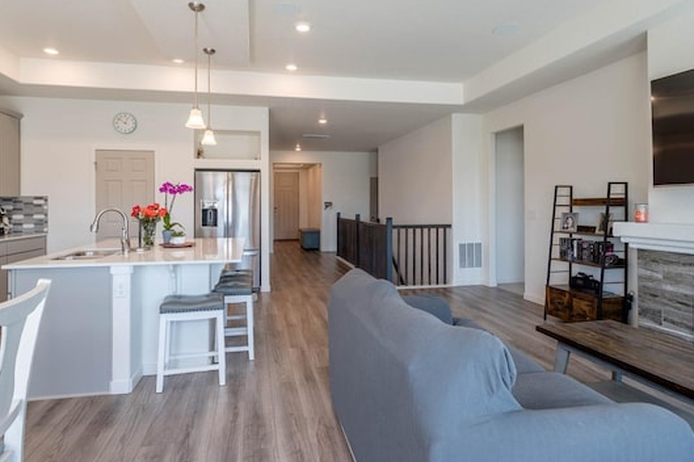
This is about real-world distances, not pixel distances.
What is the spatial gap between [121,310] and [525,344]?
3.28 m

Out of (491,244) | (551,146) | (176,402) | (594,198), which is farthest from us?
(491,244)

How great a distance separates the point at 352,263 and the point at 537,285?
3573 millimetres

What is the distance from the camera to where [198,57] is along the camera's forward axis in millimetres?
4046

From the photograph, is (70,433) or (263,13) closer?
(70,433)

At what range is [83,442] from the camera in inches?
79.7

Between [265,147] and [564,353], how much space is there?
4.48 m

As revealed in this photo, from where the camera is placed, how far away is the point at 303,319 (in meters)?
4.30

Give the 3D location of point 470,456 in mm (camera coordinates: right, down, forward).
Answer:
(312, 571, 1014)

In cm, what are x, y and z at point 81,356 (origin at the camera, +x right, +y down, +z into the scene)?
(-176, 83, 253)

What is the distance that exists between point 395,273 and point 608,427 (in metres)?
6.62

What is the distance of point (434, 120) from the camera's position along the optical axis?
660 cm

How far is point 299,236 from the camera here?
1195 centimetres

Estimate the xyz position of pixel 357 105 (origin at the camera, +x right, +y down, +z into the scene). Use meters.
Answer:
(0.14, -1.79, 5.48)

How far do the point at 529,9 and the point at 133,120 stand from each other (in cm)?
480

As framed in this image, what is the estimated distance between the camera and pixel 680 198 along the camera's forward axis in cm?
317

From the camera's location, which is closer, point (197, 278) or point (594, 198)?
point (197, 278)

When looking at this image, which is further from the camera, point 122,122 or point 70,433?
point 122,122

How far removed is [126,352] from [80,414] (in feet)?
1.35

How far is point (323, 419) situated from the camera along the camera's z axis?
2.31 metres

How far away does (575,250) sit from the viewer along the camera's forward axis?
4.34 meters

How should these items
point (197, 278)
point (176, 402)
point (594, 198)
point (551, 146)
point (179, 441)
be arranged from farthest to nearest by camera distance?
1. point (551, 146)
2. point (594, 198)
3. point (197, 278)
4. point (176, 402)
5. point (179, 441)

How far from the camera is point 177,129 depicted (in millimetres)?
5203
